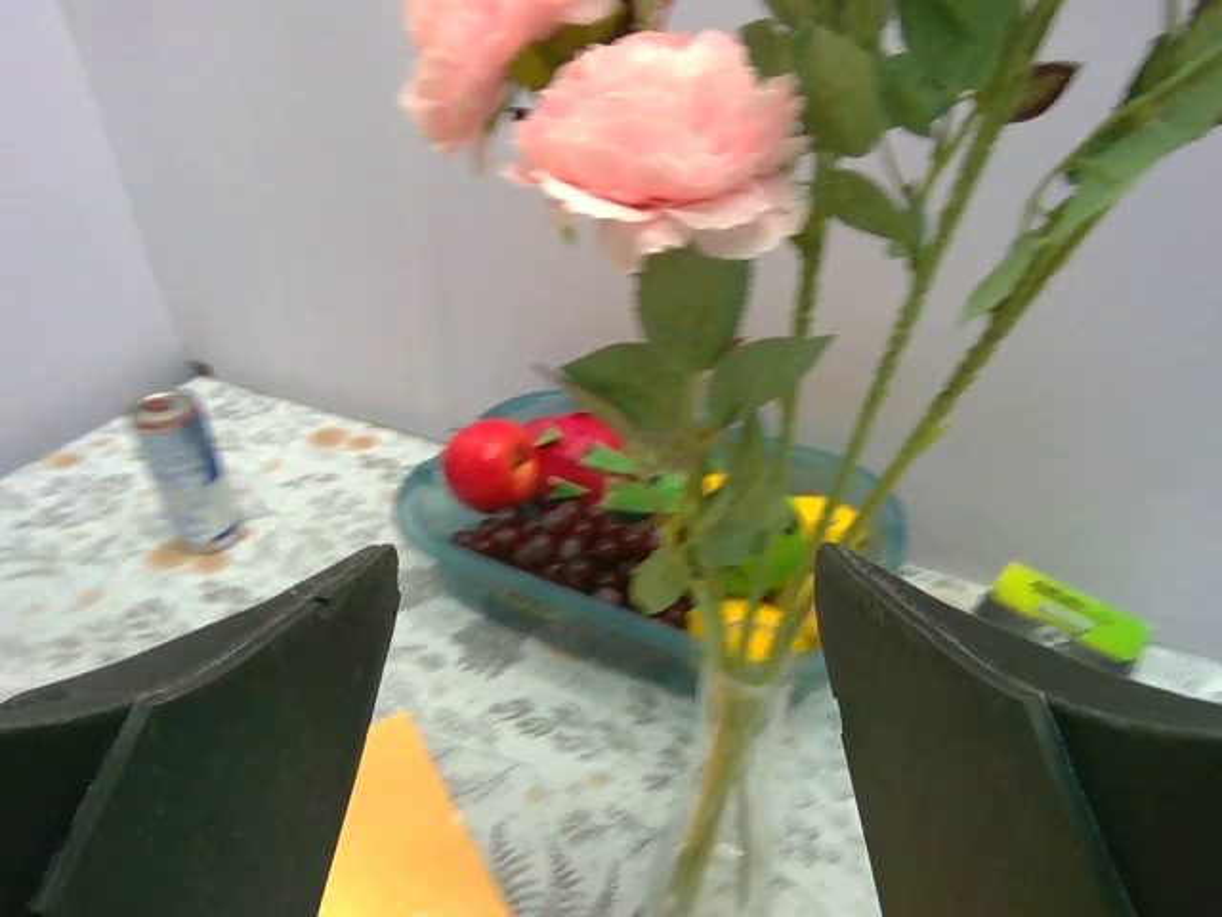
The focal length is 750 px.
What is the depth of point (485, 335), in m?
0.726
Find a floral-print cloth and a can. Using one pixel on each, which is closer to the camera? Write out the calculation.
Floral-print cloth: pixel (562, 753), depth ≈ 48.6 cm
Can: pixel (167, 419), depth ≈ 56.8 cm
Compare the depths: 48.6 < 56.8
Answer: floral-print cloth
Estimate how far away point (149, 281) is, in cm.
87.2
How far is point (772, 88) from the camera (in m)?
0.176
